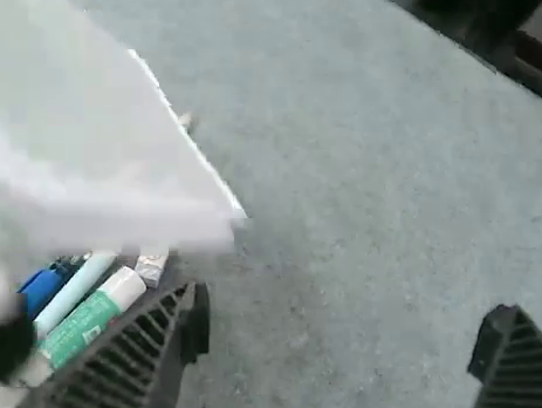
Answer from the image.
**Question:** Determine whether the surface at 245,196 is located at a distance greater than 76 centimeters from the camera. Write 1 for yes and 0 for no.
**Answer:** 0

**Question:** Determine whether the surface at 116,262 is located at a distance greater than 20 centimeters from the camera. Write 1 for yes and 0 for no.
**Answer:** 1

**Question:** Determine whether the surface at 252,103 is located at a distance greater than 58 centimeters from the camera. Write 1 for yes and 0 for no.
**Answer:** 0

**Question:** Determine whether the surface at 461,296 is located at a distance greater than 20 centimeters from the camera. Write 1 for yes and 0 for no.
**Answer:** 1

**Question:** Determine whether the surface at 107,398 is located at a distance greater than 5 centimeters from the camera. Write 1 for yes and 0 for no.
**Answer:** 1

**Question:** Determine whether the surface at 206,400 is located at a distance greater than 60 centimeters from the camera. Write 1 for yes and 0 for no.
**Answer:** 0

